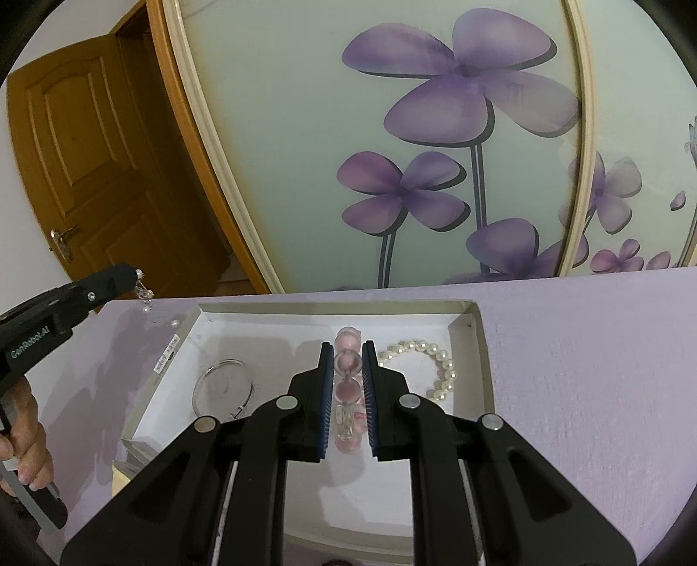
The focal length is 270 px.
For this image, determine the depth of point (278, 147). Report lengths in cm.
50 cm.
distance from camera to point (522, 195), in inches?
18 in.
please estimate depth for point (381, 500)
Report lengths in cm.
13 cm.
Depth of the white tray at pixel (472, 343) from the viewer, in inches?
7 in.
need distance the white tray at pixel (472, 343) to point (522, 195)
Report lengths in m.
0.46 m.
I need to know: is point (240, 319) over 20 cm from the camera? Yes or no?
Yes.
